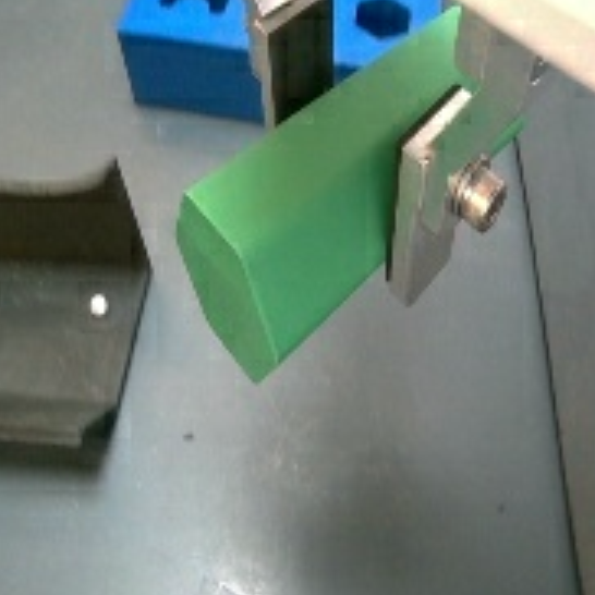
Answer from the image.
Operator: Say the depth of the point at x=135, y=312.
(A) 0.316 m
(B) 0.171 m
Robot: A
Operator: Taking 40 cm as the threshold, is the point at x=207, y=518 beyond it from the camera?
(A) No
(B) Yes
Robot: A
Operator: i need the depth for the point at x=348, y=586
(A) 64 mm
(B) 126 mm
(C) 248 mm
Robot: C
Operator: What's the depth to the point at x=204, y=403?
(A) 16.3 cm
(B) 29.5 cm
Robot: B
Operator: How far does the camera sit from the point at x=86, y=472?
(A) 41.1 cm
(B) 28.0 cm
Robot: B
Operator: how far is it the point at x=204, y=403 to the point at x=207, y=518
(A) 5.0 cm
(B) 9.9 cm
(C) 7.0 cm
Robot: A
